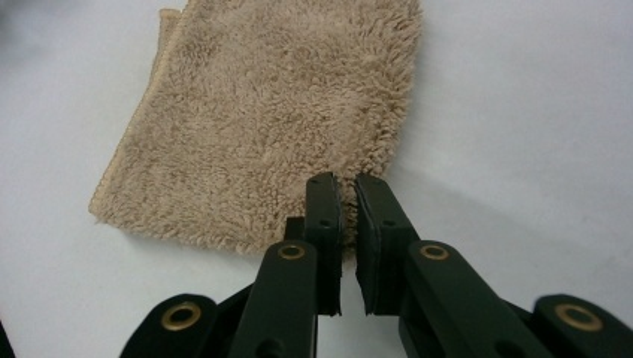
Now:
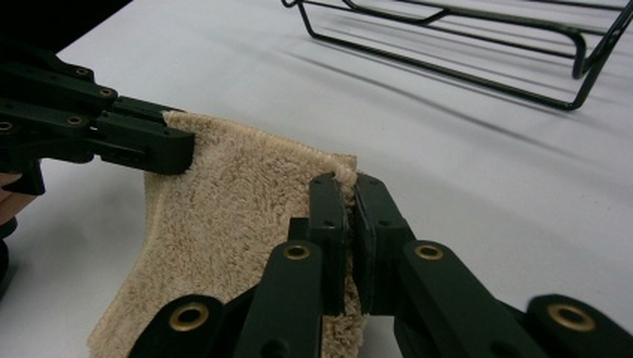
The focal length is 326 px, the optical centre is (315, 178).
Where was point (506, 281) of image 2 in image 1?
[551, 86]
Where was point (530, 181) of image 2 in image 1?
out of view
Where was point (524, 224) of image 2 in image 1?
[570, 28]
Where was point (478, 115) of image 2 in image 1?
out of view
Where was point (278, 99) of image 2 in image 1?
out of view
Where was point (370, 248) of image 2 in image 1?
on the gripper
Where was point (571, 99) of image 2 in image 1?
out of view
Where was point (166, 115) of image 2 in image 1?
moved
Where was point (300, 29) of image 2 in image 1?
out of view
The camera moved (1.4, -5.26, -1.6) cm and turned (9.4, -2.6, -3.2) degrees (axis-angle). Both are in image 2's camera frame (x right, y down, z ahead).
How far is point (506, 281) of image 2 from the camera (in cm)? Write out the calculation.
In image 1: (551, 86)
Lens distortion: small
Corrected for the turn = (551, 86) rotated by (-9.4, 2.6, 3.2) degrees = (570, 153)
Disparity in y = 153 − 281 = -128 px
Pixels from centre = 153 − 178 = -25 px
Depth = (focal length × move down − pixels from centre × move ahead) ÷ disparity = (326 × (-5.26) − (-25) × (-1.6)) ÷ (-128) = (-1714.76 − 40) ÷ (-128) = -1754.76 ÷ (-128) = 13.7 cm
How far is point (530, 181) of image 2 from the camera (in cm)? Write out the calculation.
In image 1: out of view, so can't triangulate
Depth ≈ 15.5 cm
